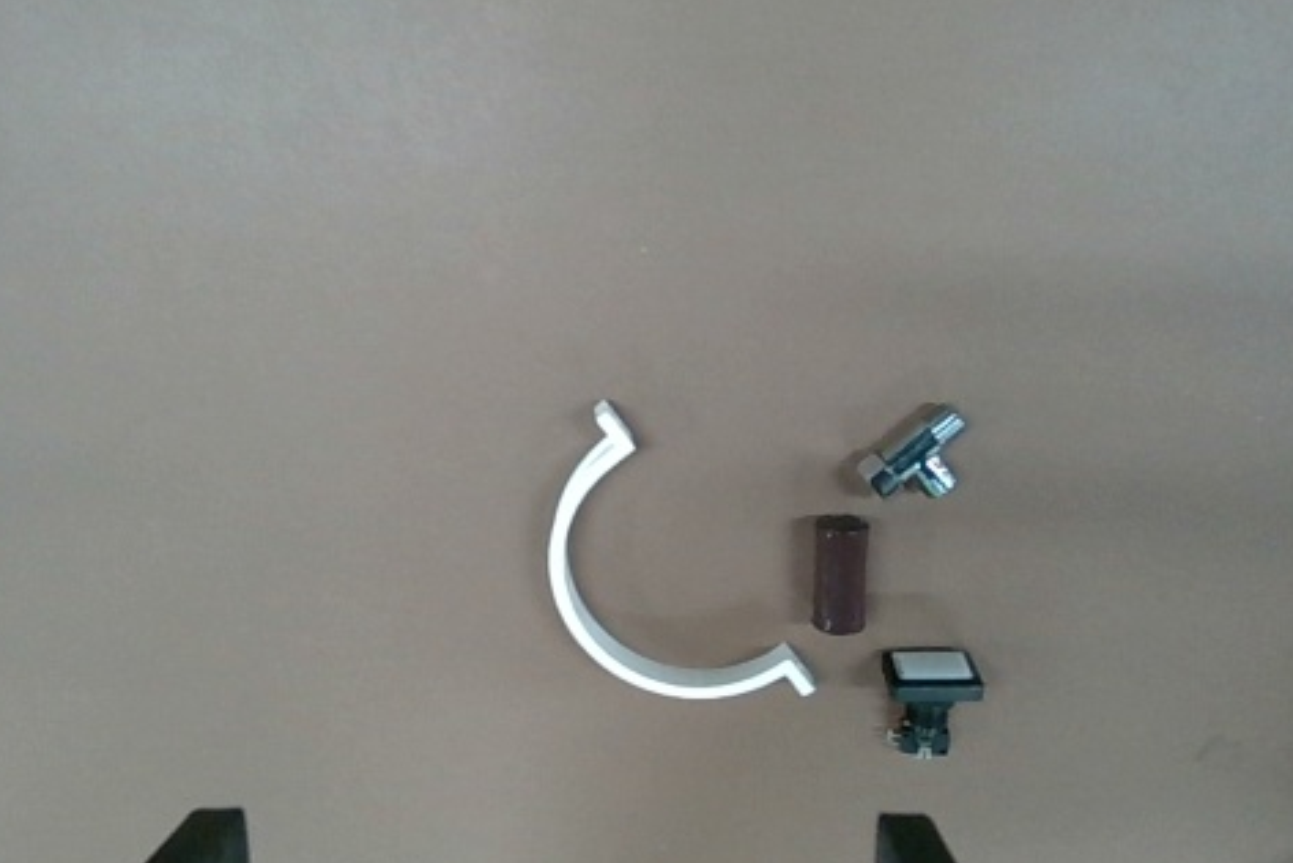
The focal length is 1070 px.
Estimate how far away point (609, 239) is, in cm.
55.3
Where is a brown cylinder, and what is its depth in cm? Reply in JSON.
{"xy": [842, 535], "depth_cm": 56.8}
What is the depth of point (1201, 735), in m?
0.623
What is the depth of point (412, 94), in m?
0.535
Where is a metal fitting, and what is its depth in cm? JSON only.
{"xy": [908, 461], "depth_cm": 56.1}
